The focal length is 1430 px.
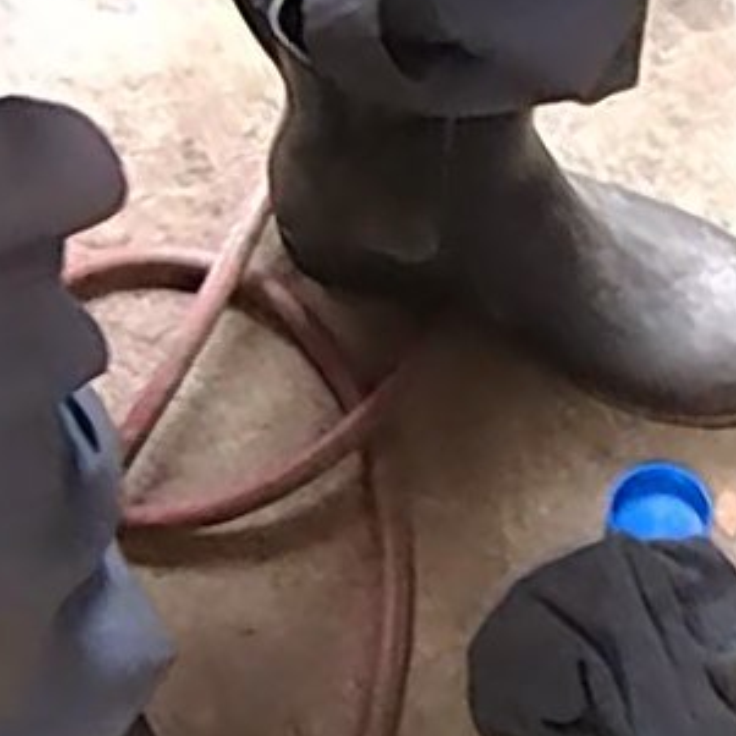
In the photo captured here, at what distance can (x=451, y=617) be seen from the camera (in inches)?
23.77

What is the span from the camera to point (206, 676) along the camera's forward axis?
598mm

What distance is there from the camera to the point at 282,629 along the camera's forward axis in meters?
0.609

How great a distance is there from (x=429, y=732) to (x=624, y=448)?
6.16 inches

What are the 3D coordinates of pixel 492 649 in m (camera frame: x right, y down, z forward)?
(0.052, 0.117, 0.583)

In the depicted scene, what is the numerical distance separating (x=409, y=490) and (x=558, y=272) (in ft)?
0.379

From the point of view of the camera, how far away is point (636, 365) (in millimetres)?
613

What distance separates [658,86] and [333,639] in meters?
0.331

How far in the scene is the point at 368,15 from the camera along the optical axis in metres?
0.516

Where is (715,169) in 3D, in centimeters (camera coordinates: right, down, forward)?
(17.1, -9.7, 70.6)

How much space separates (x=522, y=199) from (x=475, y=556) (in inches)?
6.08

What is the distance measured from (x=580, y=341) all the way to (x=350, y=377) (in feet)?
0.367

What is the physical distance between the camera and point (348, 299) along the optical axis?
684 mm

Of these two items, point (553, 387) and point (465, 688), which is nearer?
point (465, 688)

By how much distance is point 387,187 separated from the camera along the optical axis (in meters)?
0.592

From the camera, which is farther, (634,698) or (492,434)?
(492,434)

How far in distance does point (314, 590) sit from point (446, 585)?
0.189 feet

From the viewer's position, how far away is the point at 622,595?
57.7 centimetres

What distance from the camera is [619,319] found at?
61.2 centimetres

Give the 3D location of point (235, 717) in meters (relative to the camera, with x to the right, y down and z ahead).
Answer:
(-0.055, 0.146, 0.589)
